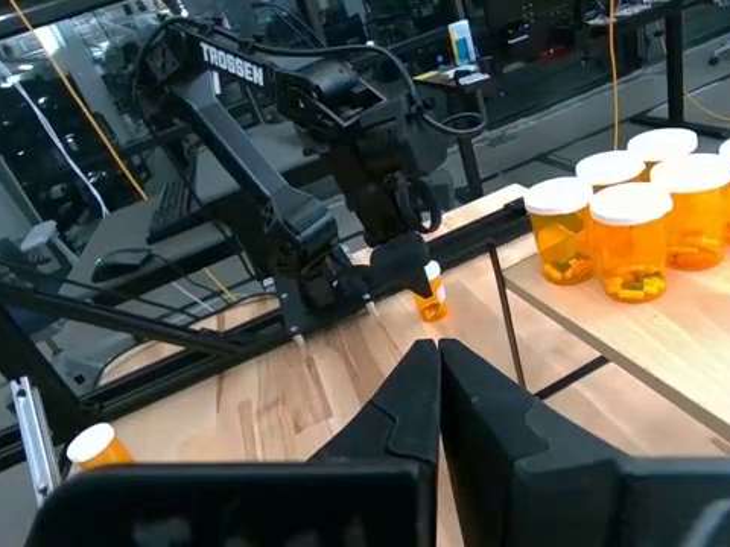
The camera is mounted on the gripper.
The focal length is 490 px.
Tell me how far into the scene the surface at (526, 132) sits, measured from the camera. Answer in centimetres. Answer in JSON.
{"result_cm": 376}
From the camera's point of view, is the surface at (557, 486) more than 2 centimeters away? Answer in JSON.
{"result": true}
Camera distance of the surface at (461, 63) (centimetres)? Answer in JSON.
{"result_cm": 269}
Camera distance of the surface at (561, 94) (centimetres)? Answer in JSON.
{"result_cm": 371}
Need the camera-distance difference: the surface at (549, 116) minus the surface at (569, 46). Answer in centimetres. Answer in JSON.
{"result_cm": 161}
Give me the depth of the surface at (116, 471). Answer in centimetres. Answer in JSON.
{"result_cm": 4}
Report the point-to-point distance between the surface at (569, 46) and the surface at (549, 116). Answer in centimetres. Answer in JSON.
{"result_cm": 170}
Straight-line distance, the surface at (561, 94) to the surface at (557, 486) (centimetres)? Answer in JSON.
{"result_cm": 421}
